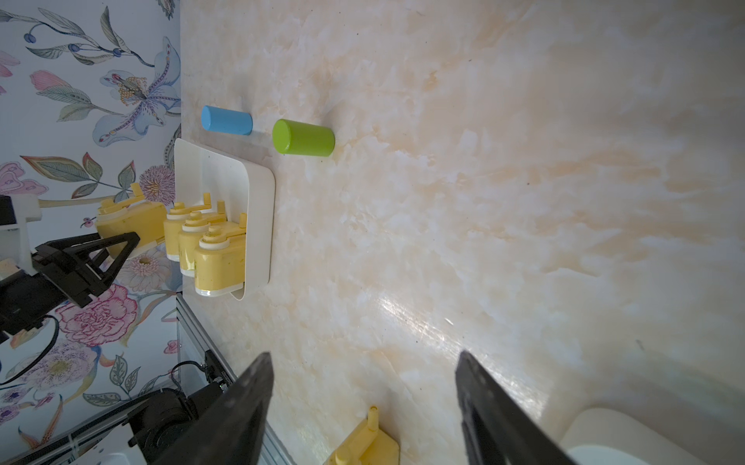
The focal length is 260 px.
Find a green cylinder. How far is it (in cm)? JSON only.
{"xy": [298, 138], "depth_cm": 24.3}
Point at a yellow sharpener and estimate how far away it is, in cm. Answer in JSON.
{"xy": [138, 215], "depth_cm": 38.7}
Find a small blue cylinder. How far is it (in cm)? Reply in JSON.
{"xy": [221, 120], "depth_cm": 34.2}
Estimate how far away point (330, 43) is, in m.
0.268
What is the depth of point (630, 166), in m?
0.142
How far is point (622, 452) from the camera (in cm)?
12.5
